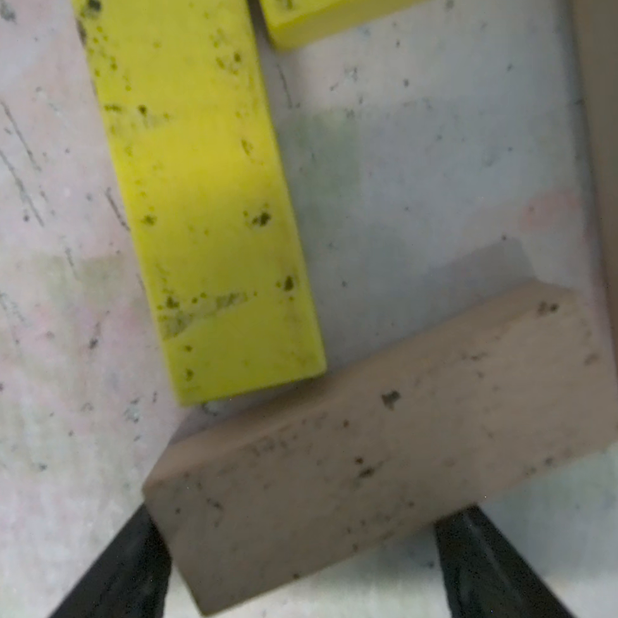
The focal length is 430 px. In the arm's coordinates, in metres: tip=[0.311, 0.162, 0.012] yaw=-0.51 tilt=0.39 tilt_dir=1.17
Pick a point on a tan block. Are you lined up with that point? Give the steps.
Tan block: at (426, 448)
Where the gripper would land: (297, 509)
Gap right in the image ~ 0.023 m
Gap up in the image ~ 0.022 m
Image right, in the arm's axes = (cos(yaw), sin(yaw)) = (cos(-0.51), sin(-0.51)) = (0.873, -0.488)
Image up, in the arm's axes = (-sin(yaw), cos(yaw)) = (0.488, 0.873)
Move = gap right * image right + gap up * image up = 0.023 * (0.873, -0.488) + 0.022 * (0.488, 0.873) = (0.031, 0.008) m
Goal = tip + move = (0.311, 0.162) + (0.031, 0.008) = (0.342, 0.170) m
Distance to move = sqrt(0.031**2 + 0.008**2) = 0.032 m
Lined up (within 0.02 m)? 0.032 >= 0.02, so no
